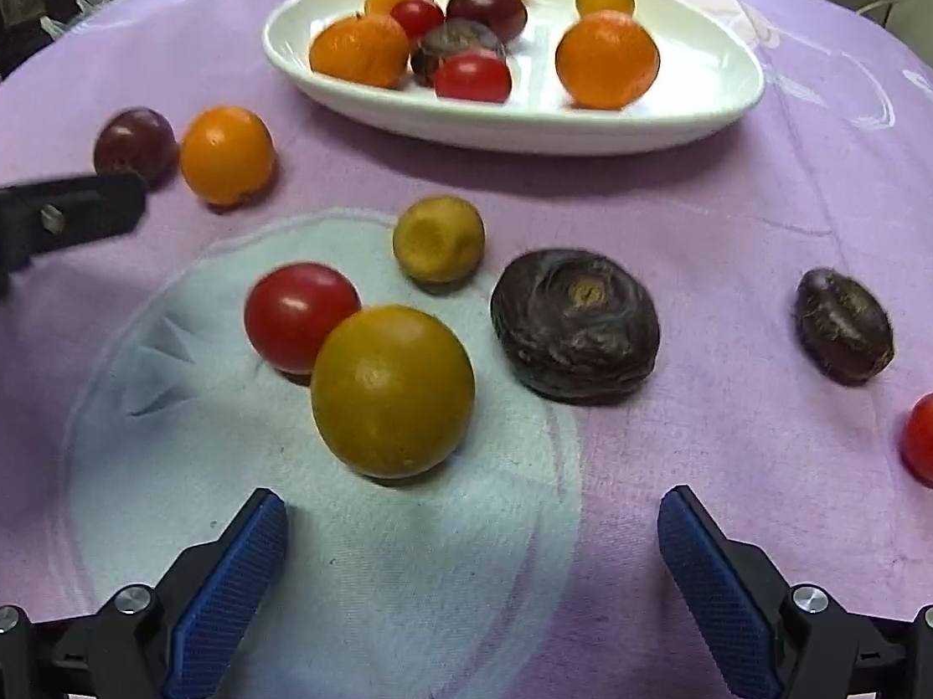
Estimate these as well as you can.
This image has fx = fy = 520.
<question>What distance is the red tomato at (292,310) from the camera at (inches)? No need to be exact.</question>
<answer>Somewhere near 5 in.</answer>
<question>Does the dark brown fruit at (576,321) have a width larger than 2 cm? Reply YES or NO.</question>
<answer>YES</answer>
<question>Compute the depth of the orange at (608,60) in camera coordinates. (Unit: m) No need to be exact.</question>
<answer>Close to 0.18 m.</answer>
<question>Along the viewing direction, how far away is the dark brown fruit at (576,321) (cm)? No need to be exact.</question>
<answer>It's 13 cm away.</answer>
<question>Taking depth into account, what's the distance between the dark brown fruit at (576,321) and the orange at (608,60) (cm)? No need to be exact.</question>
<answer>Straight line: 12 cm.</answer>
